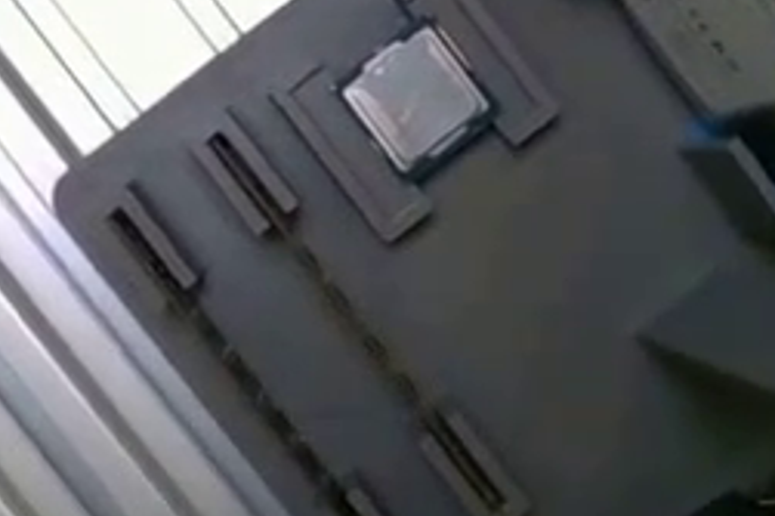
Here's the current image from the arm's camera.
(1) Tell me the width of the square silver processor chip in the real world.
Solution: 32 millimeters
